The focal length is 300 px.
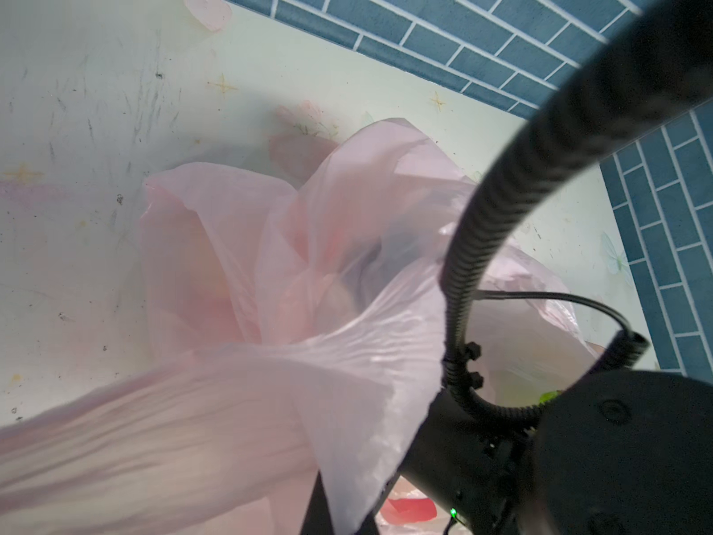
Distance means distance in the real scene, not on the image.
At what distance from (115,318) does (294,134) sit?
10.17 inches

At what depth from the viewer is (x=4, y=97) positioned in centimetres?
23.8

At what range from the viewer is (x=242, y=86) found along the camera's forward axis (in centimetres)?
34.9

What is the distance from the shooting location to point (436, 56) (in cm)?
51.6

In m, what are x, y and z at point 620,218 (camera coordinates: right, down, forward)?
(0.588, -0.099, 0.728)

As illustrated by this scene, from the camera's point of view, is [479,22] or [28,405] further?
[479,22]

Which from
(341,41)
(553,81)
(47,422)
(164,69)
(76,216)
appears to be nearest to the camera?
(47,422)

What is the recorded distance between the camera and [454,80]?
561 mm

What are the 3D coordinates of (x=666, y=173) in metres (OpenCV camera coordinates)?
(0.624, -0.175, 0.672)

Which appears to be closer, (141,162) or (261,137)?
(141,162)

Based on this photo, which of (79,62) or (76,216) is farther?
(79,62)

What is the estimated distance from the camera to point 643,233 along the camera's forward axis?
0.69 meters

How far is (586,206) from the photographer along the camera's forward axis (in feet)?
2.12

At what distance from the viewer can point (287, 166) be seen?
0.34 m

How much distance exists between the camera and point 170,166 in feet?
0.93

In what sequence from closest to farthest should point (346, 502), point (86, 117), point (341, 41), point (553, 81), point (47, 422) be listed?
point (346, 502), point (47, 422), point (86, 117), point (341, 41), point (553, 81)

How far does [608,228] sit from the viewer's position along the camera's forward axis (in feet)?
2.19

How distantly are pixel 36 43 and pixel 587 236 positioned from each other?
81.8 cm

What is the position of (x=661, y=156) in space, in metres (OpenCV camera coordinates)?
(0.622, -0.210, 0.683)

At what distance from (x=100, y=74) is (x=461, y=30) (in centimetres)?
47.2

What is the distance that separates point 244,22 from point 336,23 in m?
0.13

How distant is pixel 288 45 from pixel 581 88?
0.45 meters

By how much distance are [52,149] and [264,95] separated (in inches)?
8.27
